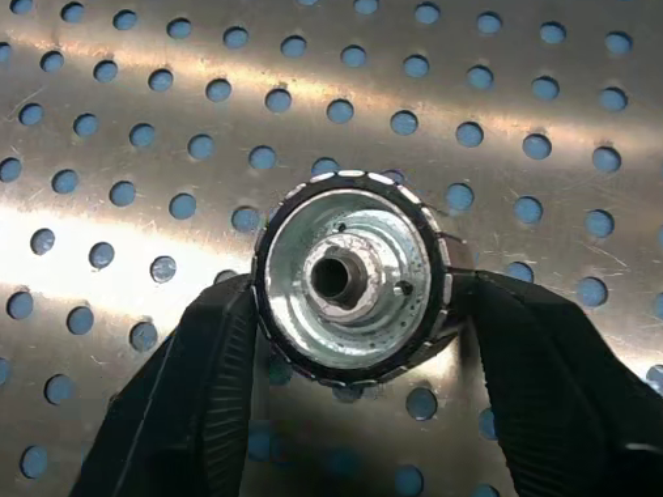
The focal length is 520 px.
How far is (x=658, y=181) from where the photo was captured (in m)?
0.125

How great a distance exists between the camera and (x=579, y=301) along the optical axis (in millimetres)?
118

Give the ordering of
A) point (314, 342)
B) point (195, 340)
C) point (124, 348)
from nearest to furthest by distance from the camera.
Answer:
1. point (195, 340)
2. point (314, 342)
3. point (124, 348)

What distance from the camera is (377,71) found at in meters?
0.134

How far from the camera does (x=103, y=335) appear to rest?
11.9 cm

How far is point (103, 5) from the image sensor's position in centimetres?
14.4

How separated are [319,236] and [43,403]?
7.6 cm

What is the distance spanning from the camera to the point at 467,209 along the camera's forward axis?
12.4cm

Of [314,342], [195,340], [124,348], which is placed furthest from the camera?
[124,348]

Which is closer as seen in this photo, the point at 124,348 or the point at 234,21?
the point at 124,348

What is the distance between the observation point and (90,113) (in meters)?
0.135

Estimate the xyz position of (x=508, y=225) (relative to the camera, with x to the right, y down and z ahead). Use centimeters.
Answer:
(4.1, -0.5, 12.3)

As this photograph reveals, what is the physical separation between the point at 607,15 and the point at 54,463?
6.90 inches

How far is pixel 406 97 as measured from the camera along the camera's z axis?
5.21 inches

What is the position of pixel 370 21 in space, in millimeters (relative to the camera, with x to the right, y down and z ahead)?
(11, -61, 138)

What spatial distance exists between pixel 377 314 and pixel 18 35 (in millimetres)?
132

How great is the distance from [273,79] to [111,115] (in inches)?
1.75

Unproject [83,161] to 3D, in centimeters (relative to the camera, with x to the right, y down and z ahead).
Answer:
(-6.5, -2.3, 13.1)

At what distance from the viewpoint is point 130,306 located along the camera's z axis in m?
0.120

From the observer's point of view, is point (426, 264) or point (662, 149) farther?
point (662, 149)

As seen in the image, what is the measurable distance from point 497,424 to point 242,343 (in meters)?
0.045

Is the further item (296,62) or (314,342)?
(296,62)

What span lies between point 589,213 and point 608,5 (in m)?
0.060
